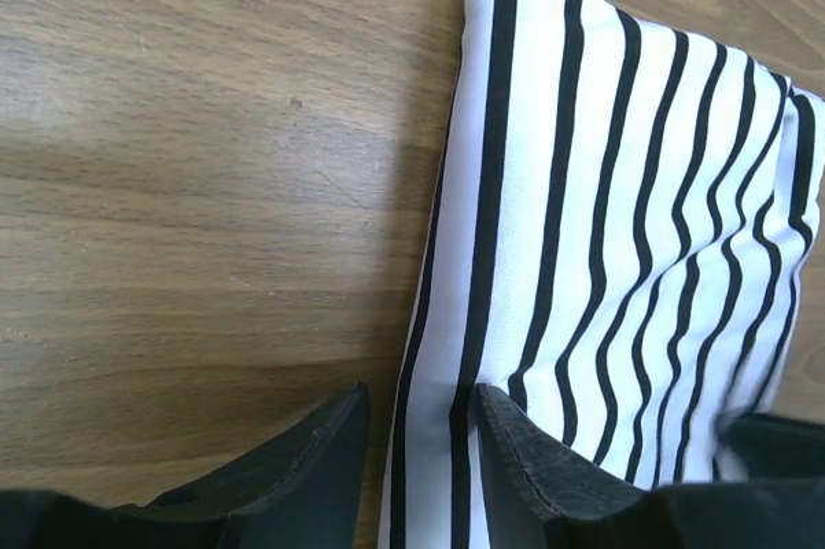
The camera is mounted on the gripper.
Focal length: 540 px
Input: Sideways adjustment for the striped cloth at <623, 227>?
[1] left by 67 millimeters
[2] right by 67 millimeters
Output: [2]
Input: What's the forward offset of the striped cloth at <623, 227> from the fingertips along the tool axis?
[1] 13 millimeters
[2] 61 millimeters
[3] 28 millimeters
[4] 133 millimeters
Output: [2]
